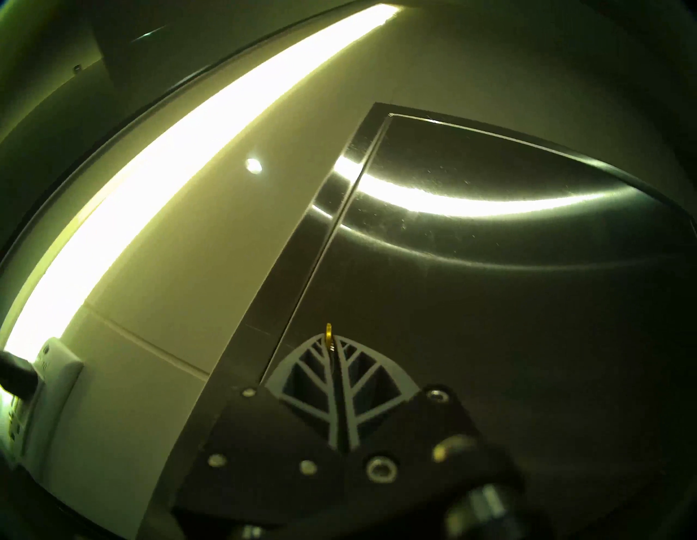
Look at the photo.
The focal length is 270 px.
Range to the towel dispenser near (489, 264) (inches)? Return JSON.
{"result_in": 6.2}
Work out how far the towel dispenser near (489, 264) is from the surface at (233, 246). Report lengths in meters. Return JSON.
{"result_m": 0.165}
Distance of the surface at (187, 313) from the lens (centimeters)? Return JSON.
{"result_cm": 14.9}
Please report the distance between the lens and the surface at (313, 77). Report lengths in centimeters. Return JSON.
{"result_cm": 34.0}
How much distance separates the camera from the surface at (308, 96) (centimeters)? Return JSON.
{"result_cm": 30.3}
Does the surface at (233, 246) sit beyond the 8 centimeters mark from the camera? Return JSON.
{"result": true}
